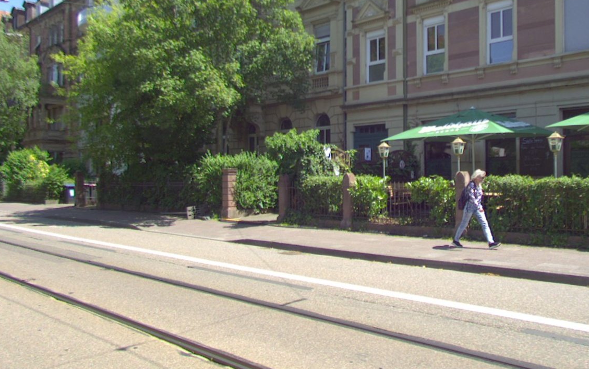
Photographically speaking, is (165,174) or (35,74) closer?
(165,174)

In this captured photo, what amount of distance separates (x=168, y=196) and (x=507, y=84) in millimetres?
13194

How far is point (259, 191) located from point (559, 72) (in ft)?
34.7

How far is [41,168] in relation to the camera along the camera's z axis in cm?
3430

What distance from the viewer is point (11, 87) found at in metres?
42.0

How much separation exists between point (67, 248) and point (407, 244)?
675cm

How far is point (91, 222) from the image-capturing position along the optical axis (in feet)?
57.7

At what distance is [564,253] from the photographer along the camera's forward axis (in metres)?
8.40

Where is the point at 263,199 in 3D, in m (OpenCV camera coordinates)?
(-1.09, 0.52, 19.01)

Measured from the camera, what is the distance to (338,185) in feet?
47.0

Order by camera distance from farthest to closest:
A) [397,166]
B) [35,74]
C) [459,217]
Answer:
[35,74] → [397,166] → [459,217]

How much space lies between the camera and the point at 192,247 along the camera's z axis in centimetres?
1087

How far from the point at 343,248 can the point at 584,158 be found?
369 inches

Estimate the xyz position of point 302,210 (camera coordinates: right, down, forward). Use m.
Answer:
(0.27, 0.73, 15.29)

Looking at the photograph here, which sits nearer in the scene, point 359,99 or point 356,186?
point 356,186

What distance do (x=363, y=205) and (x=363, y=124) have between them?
7793 mm

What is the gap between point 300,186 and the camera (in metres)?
15.5

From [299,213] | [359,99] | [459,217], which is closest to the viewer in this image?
[459,217]

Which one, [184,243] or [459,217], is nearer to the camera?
[459,217]

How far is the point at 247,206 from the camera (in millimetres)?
18493

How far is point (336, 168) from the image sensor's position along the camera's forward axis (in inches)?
646

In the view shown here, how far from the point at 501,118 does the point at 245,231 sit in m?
7.39

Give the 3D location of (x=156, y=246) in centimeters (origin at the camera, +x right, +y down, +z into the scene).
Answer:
(-277, 122, 1090)
